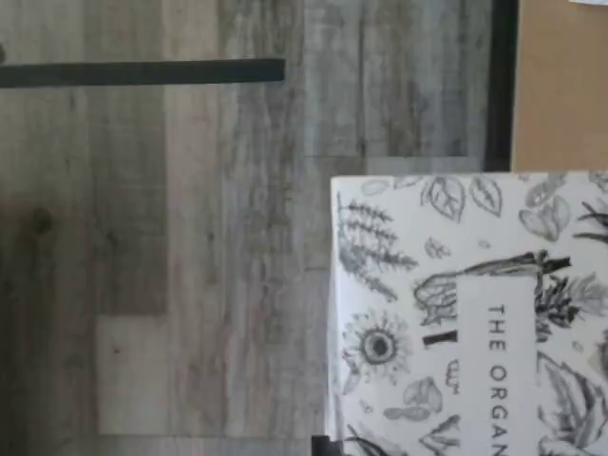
lens-to-wood floor at pixel (190, 266) distance = 19.6 in
the wood floor at pixel (190, 266) ↔ pixel (471, 64) distance = 11.4 in
pixel (246, 93) z-depth = 19.0 in
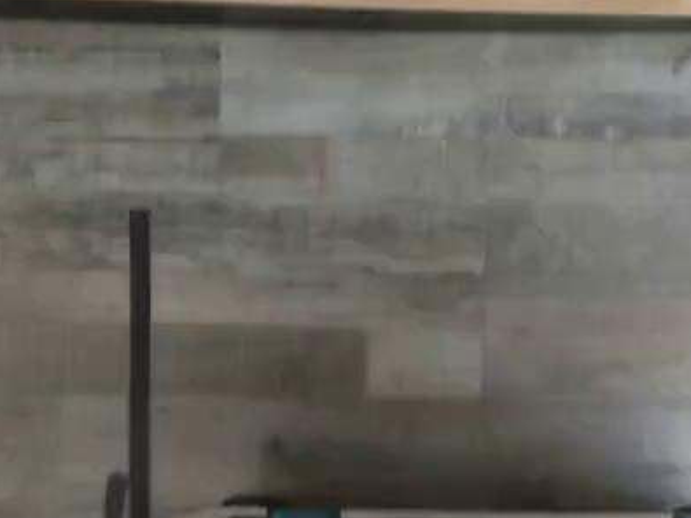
lens-to-pixel (597, 60) distance = 37.7 in
pixel (597, 60) ↔ pixel (6, 287) distance = 22.7 in
pixel (56, 2) z-depth = 38.8 in
